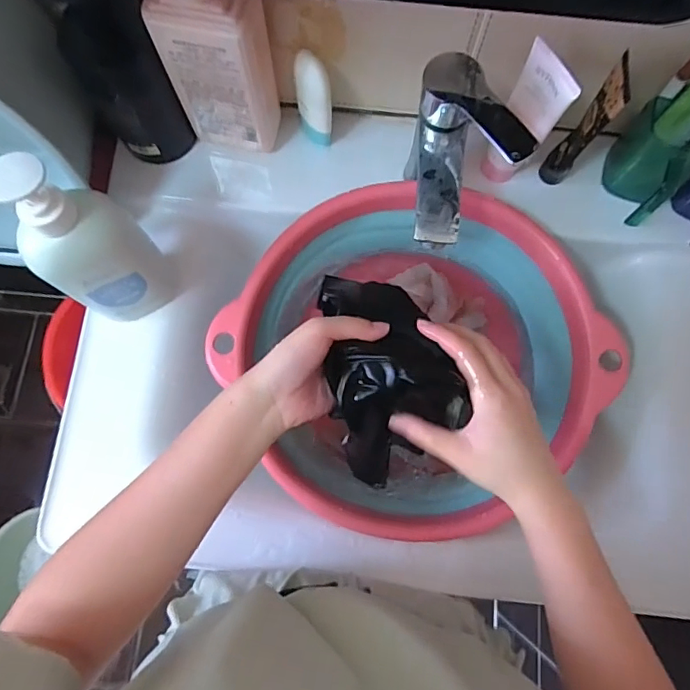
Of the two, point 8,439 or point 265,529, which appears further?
point 8,439

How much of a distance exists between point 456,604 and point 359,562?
0.316 feet

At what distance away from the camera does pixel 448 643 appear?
12.49 inches

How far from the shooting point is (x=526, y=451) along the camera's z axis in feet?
1.152

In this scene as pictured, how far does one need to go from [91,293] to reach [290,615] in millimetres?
319

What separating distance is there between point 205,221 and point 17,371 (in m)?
1.164

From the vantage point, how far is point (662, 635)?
0.582 m

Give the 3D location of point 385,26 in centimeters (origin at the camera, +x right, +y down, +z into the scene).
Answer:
(3.7, -29.2, 45.7)

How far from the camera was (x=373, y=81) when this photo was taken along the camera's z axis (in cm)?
50.6

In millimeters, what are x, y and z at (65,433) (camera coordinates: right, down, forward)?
(-288, 91, 512)

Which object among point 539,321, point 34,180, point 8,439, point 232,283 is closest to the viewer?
point 34,180

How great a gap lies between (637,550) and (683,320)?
0.246 m

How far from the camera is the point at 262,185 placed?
60.0 cm

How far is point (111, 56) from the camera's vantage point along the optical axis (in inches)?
17.30

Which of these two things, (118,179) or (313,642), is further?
(118,179)

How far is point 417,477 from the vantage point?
520 millimetres

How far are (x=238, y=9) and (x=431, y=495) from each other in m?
0.468

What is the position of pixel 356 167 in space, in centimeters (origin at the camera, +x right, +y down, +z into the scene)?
(1.4, -20.9, 58.6)

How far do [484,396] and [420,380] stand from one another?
6.3cm

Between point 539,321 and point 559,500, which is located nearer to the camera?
point 559,500

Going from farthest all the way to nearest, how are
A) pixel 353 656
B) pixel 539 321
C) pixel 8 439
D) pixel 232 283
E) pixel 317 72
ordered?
pixel 8 439 → pixel 232 283 → pixel 539 321 → pixel 317 72 → pixel 353 656

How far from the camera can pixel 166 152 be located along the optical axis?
547 millimetres

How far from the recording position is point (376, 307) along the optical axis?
40.3 cm
